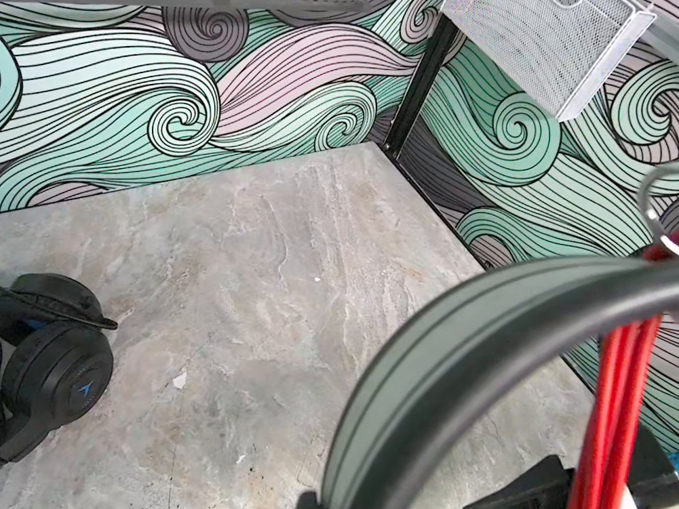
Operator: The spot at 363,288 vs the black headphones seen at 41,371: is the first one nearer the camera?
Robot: No
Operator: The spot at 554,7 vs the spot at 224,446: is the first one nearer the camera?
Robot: No
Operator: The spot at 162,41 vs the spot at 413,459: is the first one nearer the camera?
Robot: No
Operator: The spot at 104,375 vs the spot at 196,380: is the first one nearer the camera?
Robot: Yes
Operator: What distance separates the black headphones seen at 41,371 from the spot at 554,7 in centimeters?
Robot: 74
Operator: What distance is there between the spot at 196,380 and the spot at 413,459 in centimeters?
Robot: 53
